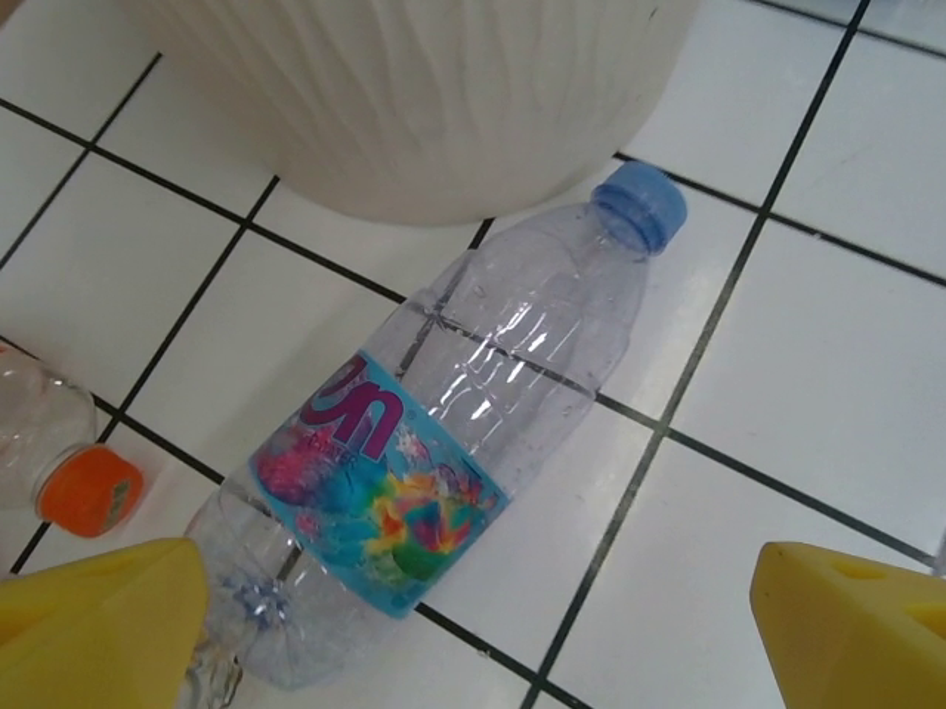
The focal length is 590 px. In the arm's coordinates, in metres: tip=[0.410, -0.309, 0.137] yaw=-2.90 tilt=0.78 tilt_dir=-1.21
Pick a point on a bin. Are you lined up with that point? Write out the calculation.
Bin: at (430, 89)
Spot straight below the gripper: (516, 557)
Offset right in the image ≈ -0.016 m
Offset up in the image ≈ 0.122 m
Image right, in the arm's axes = (cos(yaw), sin(yaw)) = (cos(-2.90), sin(-2.90)) = (-0.971, -0.239)
Image up, in the arm's axes = (-sin(yaw), cos(yaw)) = (0.239, -0.971)
Move = offset right · image right + offset up · image up = -0.016 · (-0.971, -0.239) + 0.122 · (0.239, -0.971) = (0.045, -0.115) m
Goal = tip + move = (0.410, -0.309) + (0.045, -0.115) = (0.455, -0.424) m
Length of the move = √(0.045² + (-0.115)²) = 0.123 m
Lined up (within 0.02 m)? 0.123 ≥ 0.02, so no
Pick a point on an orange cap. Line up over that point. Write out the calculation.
Orange cap: at (93, 492)
Spot straight below the gripper: (516, 557)
Offset right in the image ≈ -0.150 m
Offset up in the image ≈ 0.022 m
Image right, in the arm's axes = (cos(yaw), sin(yaw)) = (cos(-2.90), sin(-2.90)) = (-0.971, -0.239)
Image up, in the arm's axes = (-sin(yaw), cos(yaw)) = (0.239, -0.971)
Move = offset right · image right + offset up · image up = -0.150 · (-0.971, -0.239) + 0.022 · (0.239, -0.971) = (0.151, 0.014) m
Goal = tip + move = (0.410, -0.309) + (0.151, 0.014) = (0.561, -0.295) m
Length of the move = √(0.151² + 0.014²) = 0.152 m
Already lined up (within 0.02 m)? 0.152 ≥ 0.02, so no
